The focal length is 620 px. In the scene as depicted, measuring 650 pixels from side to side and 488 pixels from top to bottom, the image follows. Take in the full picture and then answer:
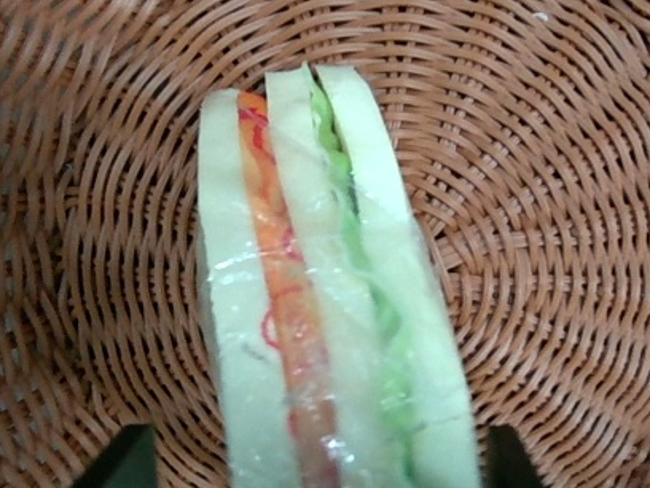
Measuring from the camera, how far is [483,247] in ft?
0.635

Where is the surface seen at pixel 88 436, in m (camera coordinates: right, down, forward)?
(-0.078, 0.063, 0.209)

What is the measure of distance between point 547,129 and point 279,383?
12.0 centimetres

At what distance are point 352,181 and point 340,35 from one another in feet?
0.196

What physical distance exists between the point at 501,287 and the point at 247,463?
10.5cm

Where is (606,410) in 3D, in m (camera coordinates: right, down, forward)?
(0.094, 0.056, 0.199)

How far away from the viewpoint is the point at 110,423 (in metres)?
0.211

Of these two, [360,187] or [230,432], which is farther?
[360,187]

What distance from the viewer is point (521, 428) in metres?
0.201

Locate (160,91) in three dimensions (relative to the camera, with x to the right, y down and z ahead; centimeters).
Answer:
(-5.1, -4.8, 19.8)

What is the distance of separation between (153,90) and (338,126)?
2.72 inches

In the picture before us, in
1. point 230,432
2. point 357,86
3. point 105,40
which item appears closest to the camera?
point 230,432

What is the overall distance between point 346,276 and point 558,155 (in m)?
0.093

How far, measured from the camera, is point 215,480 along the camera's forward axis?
0.210 m

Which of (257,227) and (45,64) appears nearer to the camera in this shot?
(257,227)

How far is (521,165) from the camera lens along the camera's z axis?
0.190 m

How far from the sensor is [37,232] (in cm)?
20.3

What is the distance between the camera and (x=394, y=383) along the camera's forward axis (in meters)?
0.125

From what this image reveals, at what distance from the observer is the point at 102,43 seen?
0.625 ft

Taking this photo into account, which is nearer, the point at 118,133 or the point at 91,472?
the point at 91,472

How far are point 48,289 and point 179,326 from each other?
44mm

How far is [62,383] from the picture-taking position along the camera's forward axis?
21.1 centimetres

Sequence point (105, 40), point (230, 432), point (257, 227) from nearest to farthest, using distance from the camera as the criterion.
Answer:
point (230, 432) < point (257, 227) < point (105, 40)
